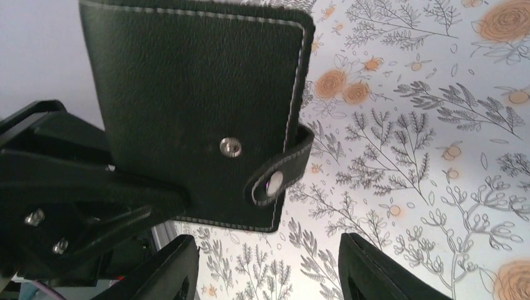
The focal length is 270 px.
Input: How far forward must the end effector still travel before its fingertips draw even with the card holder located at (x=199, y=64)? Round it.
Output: About 2 cm, forward only.
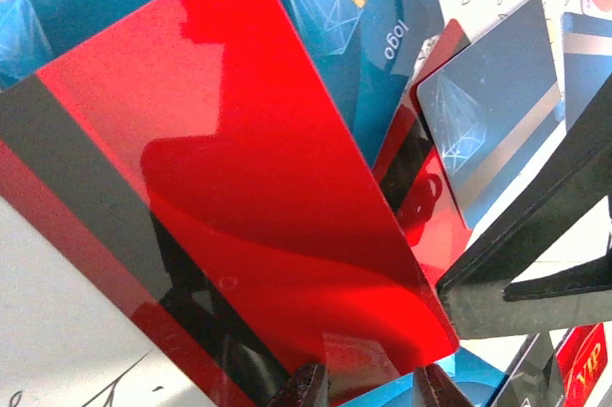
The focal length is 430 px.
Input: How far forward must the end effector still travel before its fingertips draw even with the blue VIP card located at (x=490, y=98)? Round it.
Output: About 9 cm, forward only.
